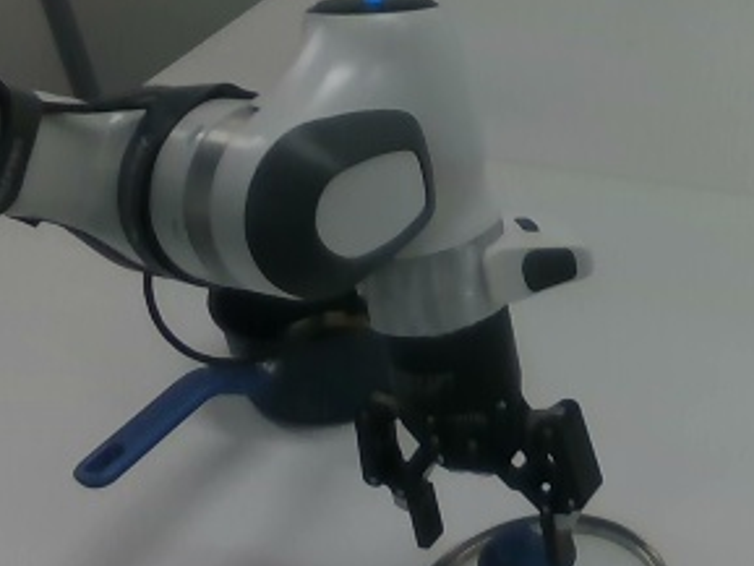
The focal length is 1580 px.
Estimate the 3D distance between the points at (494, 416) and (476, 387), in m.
0.029
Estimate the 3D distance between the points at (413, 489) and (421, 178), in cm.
23.7
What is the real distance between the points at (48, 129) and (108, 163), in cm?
3.8
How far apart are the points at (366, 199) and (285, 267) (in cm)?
5.1
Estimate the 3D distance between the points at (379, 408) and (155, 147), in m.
0.232
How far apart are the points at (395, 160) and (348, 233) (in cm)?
4.4
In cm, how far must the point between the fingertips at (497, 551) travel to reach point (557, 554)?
5.2
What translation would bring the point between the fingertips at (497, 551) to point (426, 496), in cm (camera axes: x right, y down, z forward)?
-4.4, -3.2, 0.8
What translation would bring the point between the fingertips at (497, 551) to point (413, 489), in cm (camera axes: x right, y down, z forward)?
-4.9, -3.9, -1.0
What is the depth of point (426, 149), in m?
0.815
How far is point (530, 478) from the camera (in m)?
0.910
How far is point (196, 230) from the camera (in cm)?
76.4
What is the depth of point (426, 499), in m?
0.969
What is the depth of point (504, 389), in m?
0.892
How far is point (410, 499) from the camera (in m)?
0.963
